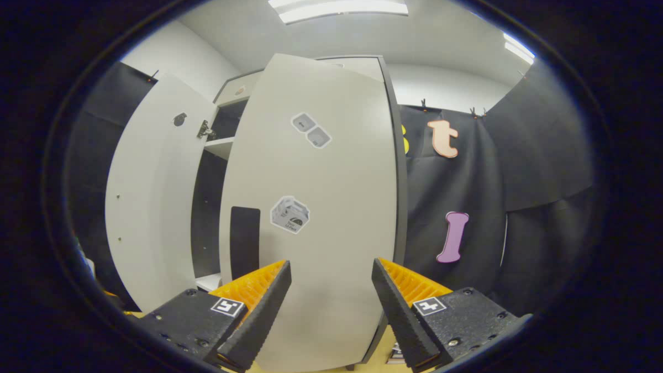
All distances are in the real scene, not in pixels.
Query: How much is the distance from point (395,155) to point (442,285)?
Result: 81.9 centimeters.
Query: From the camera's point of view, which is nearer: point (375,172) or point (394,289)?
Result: Point (394,289).
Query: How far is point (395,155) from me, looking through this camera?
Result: 28.0 centimeters.
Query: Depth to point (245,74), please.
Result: 43.4 centimeters.
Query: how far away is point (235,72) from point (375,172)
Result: 233.9 centimeters.
